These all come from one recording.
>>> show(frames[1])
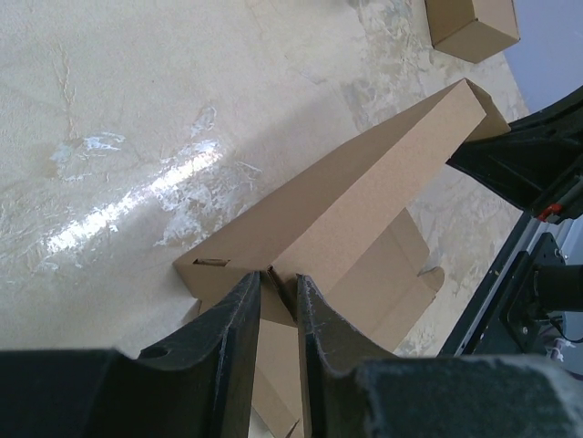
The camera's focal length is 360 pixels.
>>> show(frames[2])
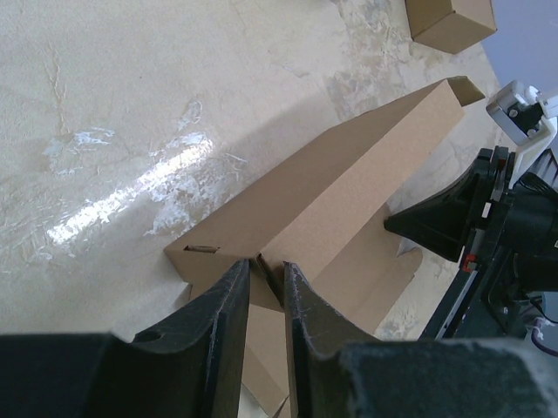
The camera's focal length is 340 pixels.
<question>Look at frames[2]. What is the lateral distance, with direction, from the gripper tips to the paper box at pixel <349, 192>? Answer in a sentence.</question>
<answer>It comes to 4.1cm right.</answer>
